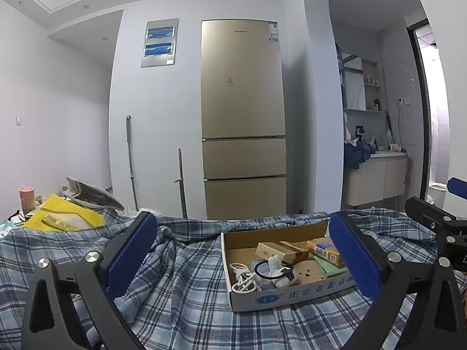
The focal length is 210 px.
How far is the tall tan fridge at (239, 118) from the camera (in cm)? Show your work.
Actual size ≈ 51.8 cm
Edge pixels: (201, 120), (284, 117)
Size in pixels = sqrt((284 - 201)^2 + (120 - 117)^2) = 83 px
Depth = focal length * actual size / size in pixels = 210 * 51.8 / 83 = 131.1 cm
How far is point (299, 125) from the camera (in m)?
1.676
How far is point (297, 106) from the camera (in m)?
1.699
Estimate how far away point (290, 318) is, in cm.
19.2
